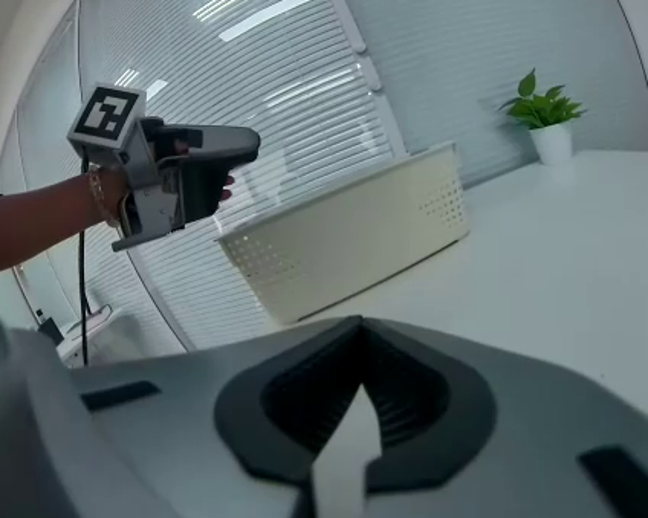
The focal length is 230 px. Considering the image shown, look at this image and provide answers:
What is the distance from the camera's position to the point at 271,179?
611mm

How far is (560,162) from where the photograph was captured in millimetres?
323

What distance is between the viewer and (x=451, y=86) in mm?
412

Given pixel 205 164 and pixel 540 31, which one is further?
pixel 540 31

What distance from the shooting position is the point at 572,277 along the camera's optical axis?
0.14 meters

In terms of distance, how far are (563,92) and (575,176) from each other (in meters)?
0.39

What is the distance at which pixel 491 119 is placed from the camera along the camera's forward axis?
42.2 cm

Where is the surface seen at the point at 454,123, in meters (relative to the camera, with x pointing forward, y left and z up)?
(0.451, -0.323, 0.337)

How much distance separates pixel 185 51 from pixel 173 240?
62.0cm

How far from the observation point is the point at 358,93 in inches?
18.73

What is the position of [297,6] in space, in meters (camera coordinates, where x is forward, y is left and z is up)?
(0.399, 0.111, 0.653)

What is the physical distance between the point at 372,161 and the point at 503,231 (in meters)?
0.38

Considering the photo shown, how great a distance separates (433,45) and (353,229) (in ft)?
1.81

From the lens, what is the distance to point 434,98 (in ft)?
1.43

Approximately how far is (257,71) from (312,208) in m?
0.53

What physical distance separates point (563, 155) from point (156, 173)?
0.72 meters

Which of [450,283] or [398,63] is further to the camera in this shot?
[398,63]

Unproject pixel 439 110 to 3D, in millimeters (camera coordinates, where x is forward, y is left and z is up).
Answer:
(447, -280, 365)

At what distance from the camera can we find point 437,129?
46.7 centimetres

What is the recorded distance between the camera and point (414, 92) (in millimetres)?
441
